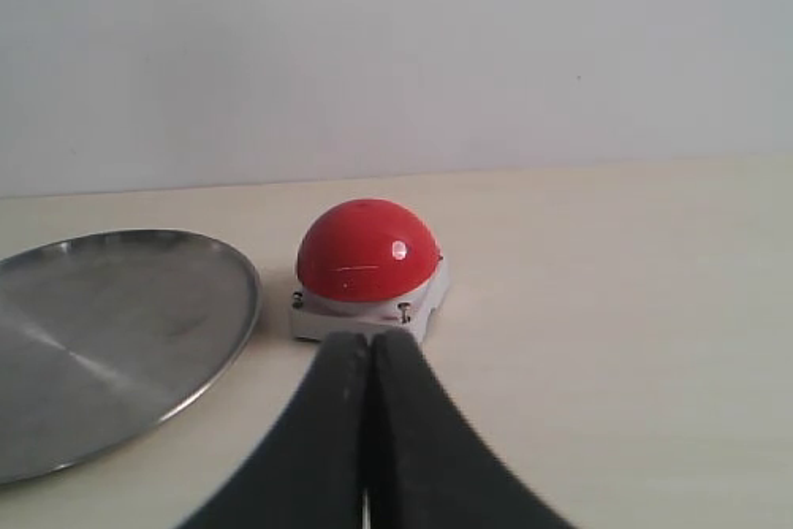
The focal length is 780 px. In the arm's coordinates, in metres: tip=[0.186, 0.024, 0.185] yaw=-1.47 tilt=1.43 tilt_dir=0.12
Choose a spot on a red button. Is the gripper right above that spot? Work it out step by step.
Red button: at (368, 252)
Going straight down, the gripper lands: below the picture
Offset right in the picture ≈ -0.015 m
Offset up in the picture ≈ 0.295 m
Picture right, in the arm's axes = (cos(yaw), sin(yaw)) = (cos(-1.47), sin(-1.47)) = (0.101, -0.995)
Picture up, in the arm's axes = (-sin(yaw), cos(yaw)) = (0.995, 0.101)
Move = offset right · picture right + offset up · picture up = -0.015 · (0.101, -0.995) + 0.295 · (0.995, 0.101) = (0.292, 0.045) m
Target = tip + move = (0.186, 0.024) + (0.292, 0.045) = (0.478, 0.069) m
Distance to move = √(0.292² + 0.045²) = 0.295 m
Lined up (within 0.02 m)? 0.295 ≥ 0.02, so no
